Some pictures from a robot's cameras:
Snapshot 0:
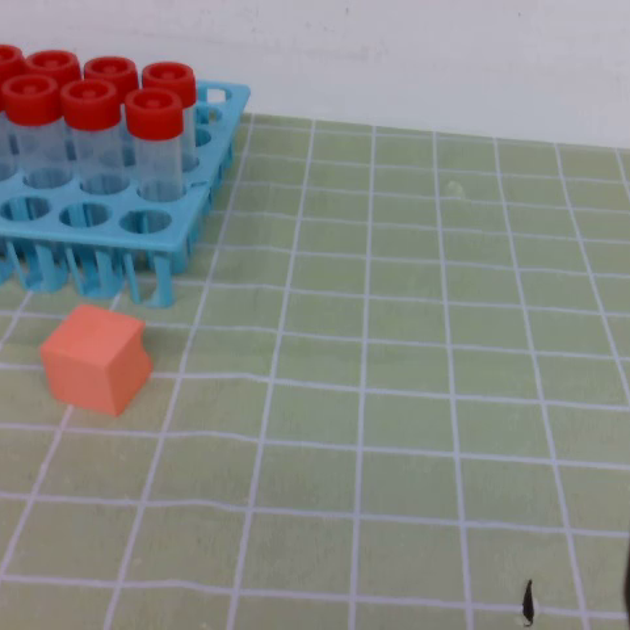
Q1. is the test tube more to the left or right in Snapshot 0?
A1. left

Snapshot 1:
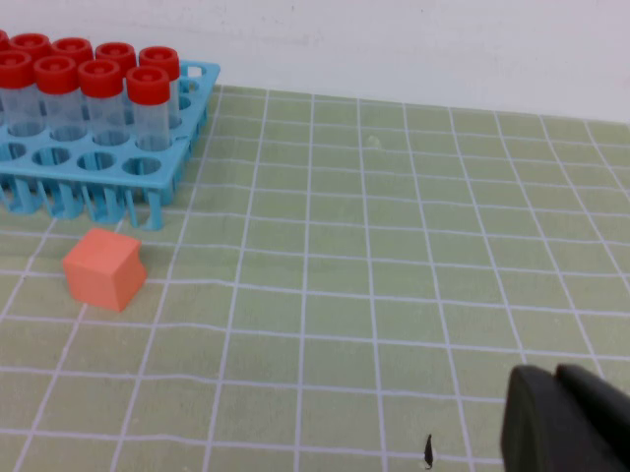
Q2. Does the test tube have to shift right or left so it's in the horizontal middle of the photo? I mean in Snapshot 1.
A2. right

